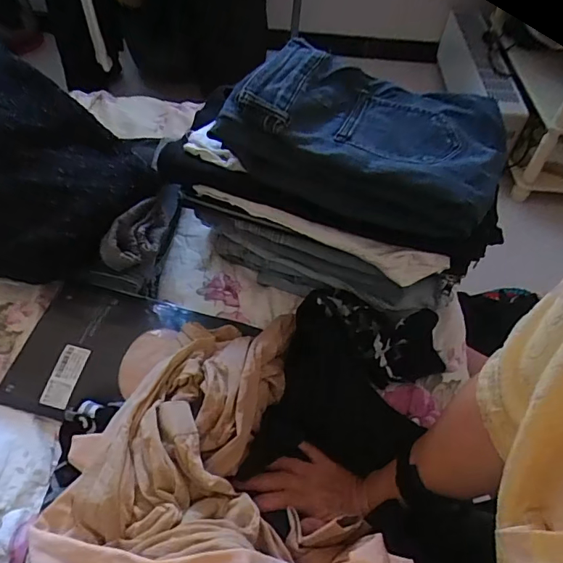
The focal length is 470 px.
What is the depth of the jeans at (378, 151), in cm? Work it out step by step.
Opposite edges: (225, 100), (498, 187)
True size ≈ 33.6 cm
Size in pixels = √((498 − 225)² + (187 − 100)²) = 287 px
Distance = focal length × true size / size in pixels = 470 × 33.6 / 287 = 55.0 cm
